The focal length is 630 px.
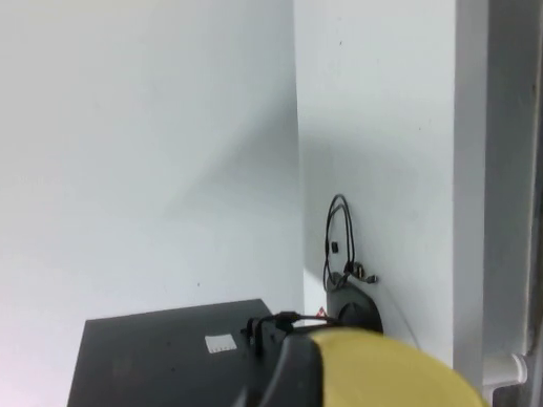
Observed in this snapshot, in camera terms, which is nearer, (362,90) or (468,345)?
(468,345)

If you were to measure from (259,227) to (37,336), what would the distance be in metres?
0.523

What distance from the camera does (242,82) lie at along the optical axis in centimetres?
132.6

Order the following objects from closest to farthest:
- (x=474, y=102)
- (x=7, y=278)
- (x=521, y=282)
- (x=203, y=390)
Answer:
1. (x=474, y=102)
2. (x=203, y=390)
3. (x=7, y=278)
4. (x=521, y=282)

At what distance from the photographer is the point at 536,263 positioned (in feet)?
5.255

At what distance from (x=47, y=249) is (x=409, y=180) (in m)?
0.845

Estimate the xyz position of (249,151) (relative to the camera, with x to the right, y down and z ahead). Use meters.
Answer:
(-0.047, -0.111, 1.353)

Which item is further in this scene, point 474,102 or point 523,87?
point 523,87

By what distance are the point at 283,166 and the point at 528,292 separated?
723 millimetres

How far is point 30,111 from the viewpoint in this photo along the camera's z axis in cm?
125.4

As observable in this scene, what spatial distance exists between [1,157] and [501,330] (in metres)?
1.235

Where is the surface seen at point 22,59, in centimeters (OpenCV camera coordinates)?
(-48.4, -28.1, 123.6)

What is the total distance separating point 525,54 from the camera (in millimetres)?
1484

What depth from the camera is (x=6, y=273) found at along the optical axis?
129.2 centimetres

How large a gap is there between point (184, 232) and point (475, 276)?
0.805 metres

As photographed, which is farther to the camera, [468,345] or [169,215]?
[169,215]

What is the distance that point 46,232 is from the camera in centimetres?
129.8

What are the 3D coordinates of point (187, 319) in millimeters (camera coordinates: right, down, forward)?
(-144, 200, 1086)

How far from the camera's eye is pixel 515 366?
1652 millimetres

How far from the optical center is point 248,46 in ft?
4.317

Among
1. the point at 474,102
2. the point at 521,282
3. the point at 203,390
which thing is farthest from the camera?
the point at 521,282

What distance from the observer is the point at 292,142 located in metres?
1.365

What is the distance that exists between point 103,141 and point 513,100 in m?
0.931
